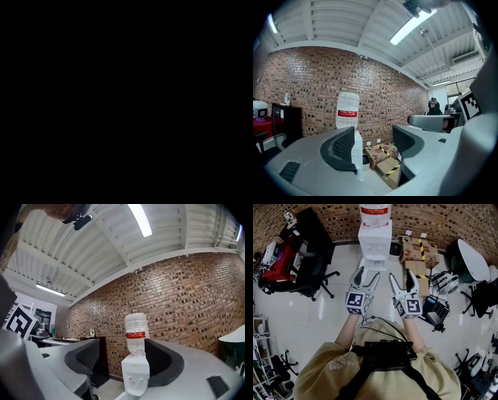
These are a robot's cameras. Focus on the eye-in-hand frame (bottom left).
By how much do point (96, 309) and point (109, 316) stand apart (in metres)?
0.52

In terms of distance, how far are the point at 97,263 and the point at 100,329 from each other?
5.786 ft

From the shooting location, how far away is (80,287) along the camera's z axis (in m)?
2.35

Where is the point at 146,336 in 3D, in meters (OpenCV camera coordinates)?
(0.225, 0.318, 0.521)

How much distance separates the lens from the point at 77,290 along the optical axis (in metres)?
2.51

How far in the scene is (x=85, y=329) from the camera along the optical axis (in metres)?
1.71

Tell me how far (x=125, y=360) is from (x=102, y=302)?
1403 mm

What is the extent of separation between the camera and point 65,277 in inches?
68.51

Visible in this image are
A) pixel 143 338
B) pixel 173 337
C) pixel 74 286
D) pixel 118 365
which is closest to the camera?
pixel 143 338

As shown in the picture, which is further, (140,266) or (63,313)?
(63,313)

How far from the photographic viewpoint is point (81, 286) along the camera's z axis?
2.35 m

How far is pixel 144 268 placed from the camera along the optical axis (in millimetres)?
1362

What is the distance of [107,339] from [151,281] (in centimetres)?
154.9

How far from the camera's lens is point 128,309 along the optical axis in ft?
4.03

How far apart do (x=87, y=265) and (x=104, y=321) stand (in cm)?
165.6

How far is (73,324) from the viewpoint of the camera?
2165 mm

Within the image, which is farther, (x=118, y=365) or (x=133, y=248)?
(x=133, y=248)

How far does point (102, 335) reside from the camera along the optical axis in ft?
4.35

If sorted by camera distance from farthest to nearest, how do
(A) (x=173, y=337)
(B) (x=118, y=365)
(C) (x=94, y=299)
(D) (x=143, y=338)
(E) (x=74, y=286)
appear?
1. (E) (x=74, y=286)
2. (C) (x=94, y=299)
3. (B) (x=118, y=365)
4. (A) (x=173, y=337)
5. (D) (x=143, y=338)

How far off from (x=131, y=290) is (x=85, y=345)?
1341mm

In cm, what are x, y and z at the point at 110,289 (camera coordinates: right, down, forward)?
(-30.9, -32.3, 165.0)

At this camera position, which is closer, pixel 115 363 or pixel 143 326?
pixel 143 326

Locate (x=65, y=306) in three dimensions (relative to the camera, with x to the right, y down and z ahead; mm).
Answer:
(-3103, 196, 2789)
